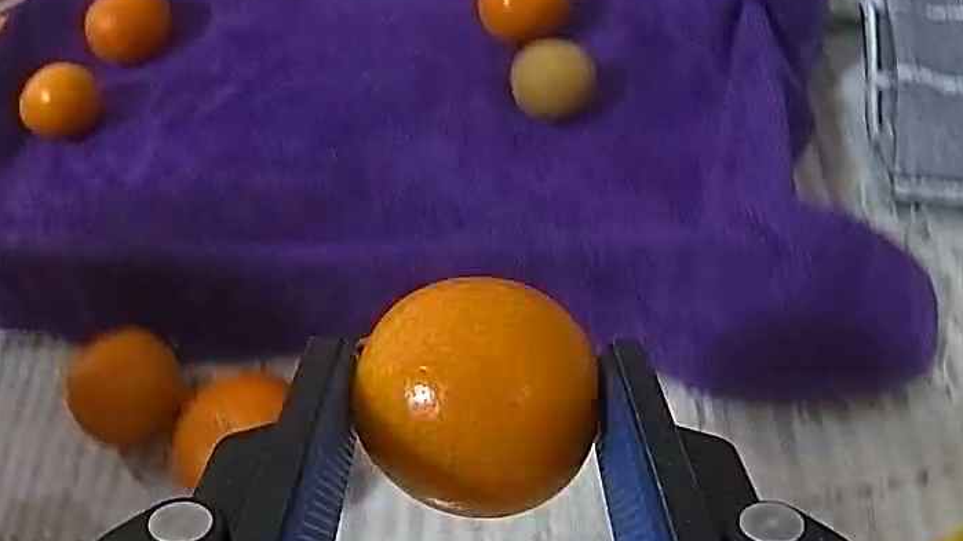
Q1. To set a sponge in the same half of the image as the glossy orange fruit near (126, 26), should the robot put it in the right or left half?
A1. left

Q2. Would turning the camera to the right make the towel near (324, 150) drift toward the edge of the frame?
A2. yes

Q3. Shove the small orange fruit near (477, 380) toward the glossy orange fruit near (126, 26): does it go right or left in this picture?
A3. left

Q4. To bring the camera into contact with one of the small orange fruit near (477, 380) or the glossy orange fruit near (126, 26), which needs less travel?
A4. the small orange fruit

Q5. Is it true that the glossy orange fruit near (126, 26) is closer to the camera than the small orange fruit near (477, 380)?
A5. no

